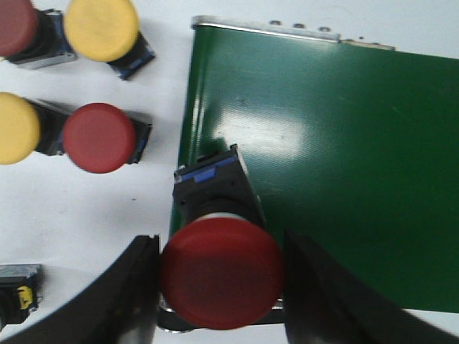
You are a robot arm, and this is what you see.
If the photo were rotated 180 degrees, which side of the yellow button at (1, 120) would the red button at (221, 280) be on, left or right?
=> left
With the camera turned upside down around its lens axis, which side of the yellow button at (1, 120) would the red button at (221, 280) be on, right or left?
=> left
